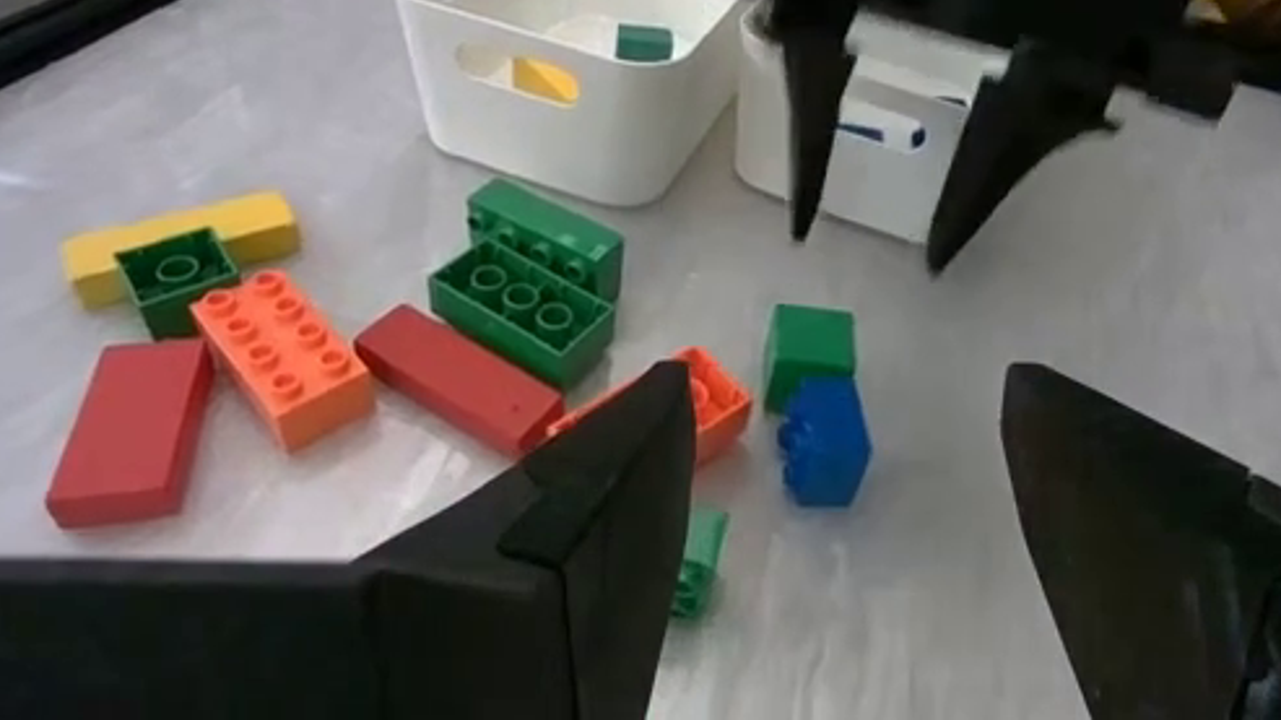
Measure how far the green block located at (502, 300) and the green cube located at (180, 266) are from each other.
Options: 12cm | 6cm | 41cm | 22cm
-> 12cm
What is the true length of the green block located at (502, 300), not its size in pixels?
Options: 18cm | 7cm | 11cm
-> 7cm
